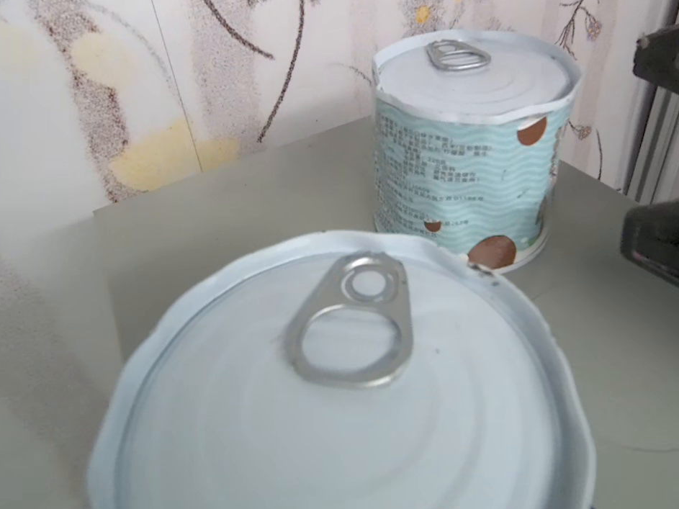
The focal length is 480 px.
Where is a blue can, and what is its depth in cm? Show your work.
Position in the image: (471, 93)
Opposite edges: (376, 123), (558, 163)
Apparent span = sqrt((558 - 376)^2 + (163 - 123)^2) = 186 px
Actual span: about 6.2 cm
Distance from the camera = focal length * actual span / apparent span = 480 * 6.2 / 186 = 16.0 cm
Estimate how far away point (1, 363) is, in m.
0.347
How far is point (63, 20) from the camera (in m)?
0.283
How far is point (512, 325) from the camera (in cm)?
8.4
